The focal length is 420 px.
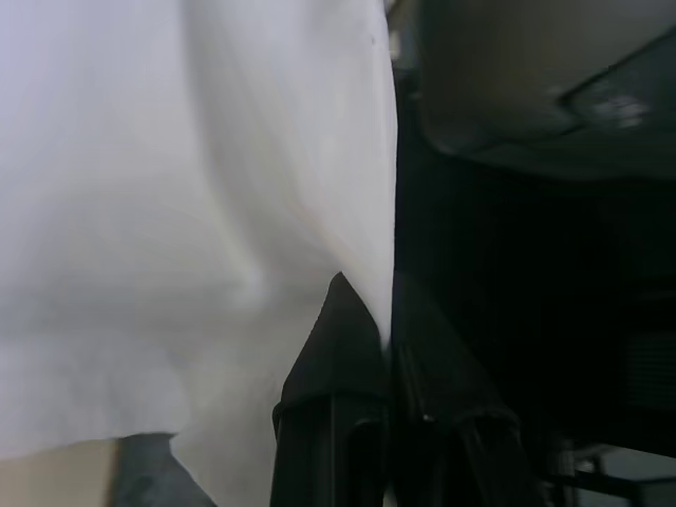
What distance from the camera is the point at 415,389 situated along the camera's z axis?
0.198ft

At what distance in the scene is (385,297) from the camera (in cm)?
7.2

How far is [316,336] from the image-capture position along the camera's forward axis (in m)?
0.068

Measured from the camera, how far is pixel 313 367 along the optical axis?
0.209 ft

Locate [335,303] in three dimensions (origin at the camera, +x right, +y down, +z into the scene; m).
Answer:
(0.000, 0.008, 0.072)

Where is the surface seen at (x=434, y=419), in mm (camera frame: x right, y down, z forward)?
(13, 22, 56)

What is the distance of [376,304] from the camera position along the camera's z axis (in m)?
0.072

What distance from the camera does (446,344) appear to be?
0.212 feet

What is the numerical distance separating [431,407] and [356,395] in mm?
11

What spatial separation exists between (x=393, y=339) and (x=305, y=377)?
0.016 m

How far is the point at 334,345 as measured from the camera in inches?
2.56

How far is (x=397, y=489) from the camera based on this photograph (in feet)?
0.208

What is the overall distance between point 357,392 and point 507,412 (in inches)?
0.83

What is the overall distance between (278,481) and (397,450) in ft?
0.062

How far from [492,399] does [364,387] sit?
0.059ft

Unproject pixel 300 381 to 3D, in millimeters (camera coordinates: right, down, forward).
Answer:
(-6, 19, 63)

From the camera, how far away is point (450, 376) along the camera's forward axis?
6.1 cm
